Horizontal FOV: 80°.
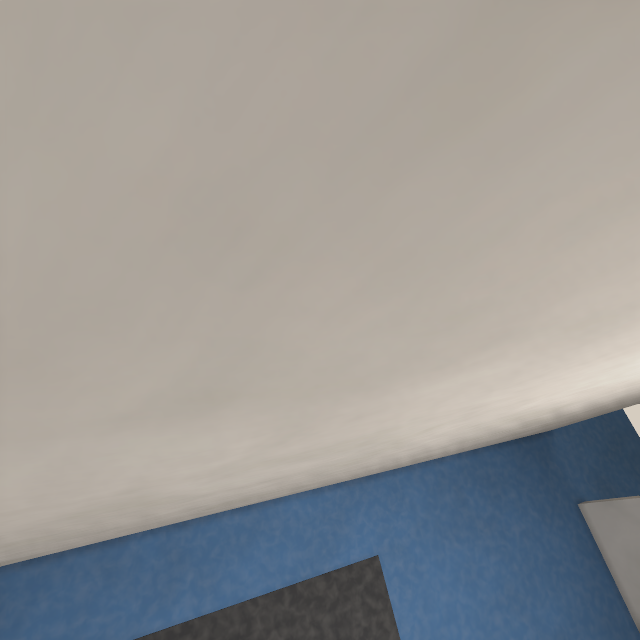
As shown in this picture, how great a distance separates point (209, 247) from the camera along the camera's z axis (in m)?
0.128

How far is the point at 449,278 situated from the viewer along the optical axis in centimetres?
19.1

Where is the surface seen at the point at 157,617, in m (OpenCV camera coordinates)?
(-0.676, 1.237, 1.593)

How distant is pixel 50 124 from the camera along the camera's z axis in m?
0.081

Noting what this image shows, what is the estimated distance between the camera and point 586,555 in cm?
238.9

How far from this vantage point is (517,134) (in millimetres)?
115

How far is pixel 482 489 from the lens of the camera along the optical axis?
2374mm

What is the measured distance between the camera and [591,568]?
7.731 feet

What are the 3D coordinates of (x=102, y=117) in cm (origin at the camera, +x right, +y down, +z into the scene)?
(-4.7, -4.3, 8.2)

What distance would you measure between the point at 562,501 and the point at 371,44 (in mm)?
3171

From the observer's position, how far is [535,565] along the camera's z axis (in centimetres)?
224.7

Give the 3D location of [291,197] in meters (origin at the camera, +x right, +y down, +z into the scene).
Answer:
(-0.009, -0.037, 0.116)

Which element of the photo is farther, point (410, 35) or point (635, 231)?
point (635, 231)

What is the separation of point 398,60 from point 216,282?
0.309ft

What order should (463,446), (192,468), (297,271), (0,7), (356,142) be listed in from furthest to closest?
(463,446), (192,468), (297,271), (356,142), (0,7)

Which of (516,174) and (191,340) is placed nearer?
(516,174)

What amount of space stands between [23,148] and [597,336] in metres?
0.464

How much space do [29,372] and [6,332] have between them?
0.040 m

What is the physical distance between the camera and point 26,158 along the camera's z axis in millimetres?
86

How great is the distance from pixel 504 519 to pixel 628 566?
772mm

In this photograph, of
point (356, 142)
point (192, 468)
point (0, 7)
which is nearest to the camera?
point (0, 7)

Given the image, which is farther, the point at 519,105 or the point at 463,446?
the point at 463,446

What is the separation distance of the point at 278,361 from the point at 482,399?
45.8 cm
